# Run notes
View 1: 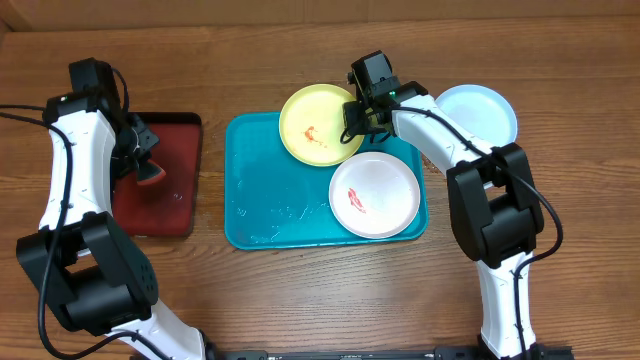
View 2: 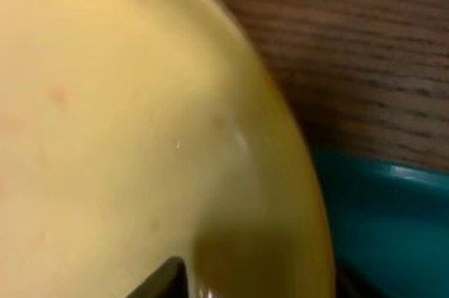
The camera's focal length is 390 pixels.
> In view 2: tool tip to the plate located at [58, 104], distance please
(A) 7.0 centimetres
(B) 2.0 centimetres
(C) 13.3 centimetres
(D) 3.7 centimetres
(A)
